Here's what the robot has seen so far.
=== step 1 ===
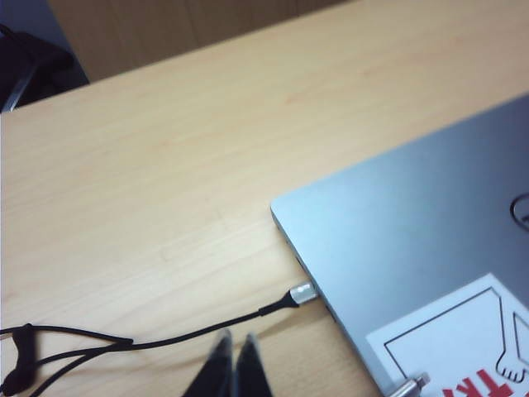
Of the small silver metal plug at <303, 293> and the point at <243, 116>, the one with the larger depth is the point at <243, 116>.
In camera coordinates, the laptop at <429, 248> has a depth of 10.0 inches.
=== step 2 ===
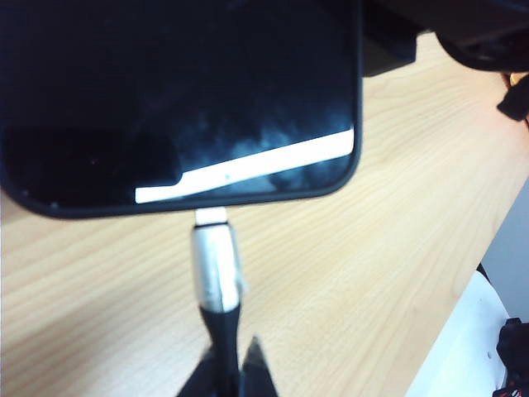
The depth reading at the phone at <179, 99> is 2.5 inches.
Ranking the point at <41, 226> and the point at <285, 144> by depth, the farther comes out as the point at <41, 226>.
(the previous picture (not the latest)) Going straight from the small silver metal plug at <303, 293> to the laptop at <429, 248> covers 3.6 inches.
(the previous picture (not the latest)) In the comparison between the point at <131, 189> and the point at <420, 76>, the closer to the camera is the point at <131, 189>.
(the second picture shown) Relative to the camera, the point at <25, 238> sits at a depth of 5.1 inches.
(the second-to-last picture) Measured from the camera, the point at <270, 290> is 10.8 inches away.
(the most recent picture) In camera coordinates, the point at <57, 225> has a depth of 5.4 inches.
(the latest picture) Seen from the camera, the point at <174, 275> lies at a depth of 6.3 inches.
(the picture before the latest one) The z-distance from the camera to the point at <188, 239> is 12.6 inches.
